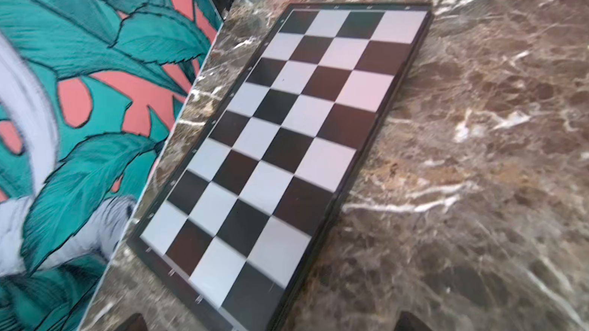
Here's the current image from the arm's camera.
How long would the chessboard be if I held it up to a ruler (inches)? Answer in a sentence.
Answer: It's 10.9 in long.
What's the depth to the chessboard (inches)? Answer in a sentence.
Answer: The depth is 7.8 in.
